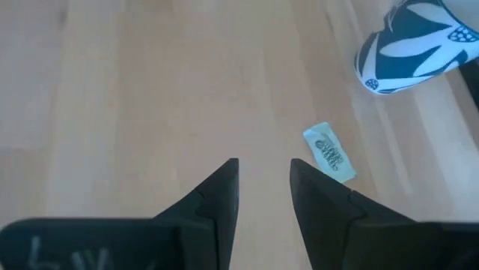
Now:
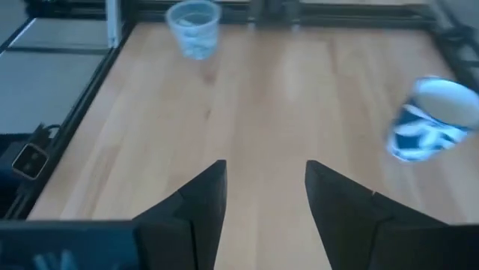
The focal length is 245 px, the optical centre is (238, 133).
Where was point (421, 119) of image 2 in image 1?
[437, 27]
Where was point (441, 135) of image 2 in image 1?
[459, 53]
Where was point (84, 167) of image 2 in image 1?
out of view
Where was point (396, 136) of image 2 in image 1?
[378, 58]
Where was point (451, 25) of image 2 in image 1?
out of view
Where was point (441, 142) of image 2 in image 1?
[447, 65]
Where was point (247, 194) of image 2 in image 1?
[155, 171]
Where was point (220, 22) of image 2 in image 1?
out of view
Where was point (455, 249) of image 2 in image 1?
on the gripper
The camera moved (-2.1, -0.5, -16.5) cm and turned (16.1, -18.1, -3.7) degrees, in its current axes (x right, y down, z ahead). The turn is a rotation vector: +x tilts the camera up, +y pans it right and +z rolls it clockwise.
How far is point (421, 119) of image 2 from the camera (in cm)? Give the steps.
Match in image 1: (437, 27)
Lens distortion: small
Corrected for the turn = (437, 27) rotated by (-16.1, 18.1, 3.7) degrees = (593, 96)
Disparity in x = 593 - 421 = 172 px
Pixels from centre = 593 - 238 = 355 px
Depth = (focal length * move right - pixels from centre * move ahead) / disparity = (245 * (-2.1) - 355 * (-16.5)) / 172 = (-514.5 - (-5857.5)) / 172 = 5343 / 172 = 31.1 cm
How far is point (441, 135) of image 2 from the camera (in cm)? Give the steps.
Match in image 1: (459, 53)
Lens distortion: small
Corrected for the turn = (459, 53) rotated by (-16.1, 18.1, 3.7) degrees = (646, 128)
Disparity in x = 646 - 441 = 205 px
Pixels from centre = 646 - 238 = 408 px
Depth = (focal length * move right - pixels from centre * move ahead) / disparity = (245 * (-2.1) - 408 * (-16.5)) / 205 = (-514.5 - (-6732)) / 205 = 6217.5 / 205 = 30.3 cm
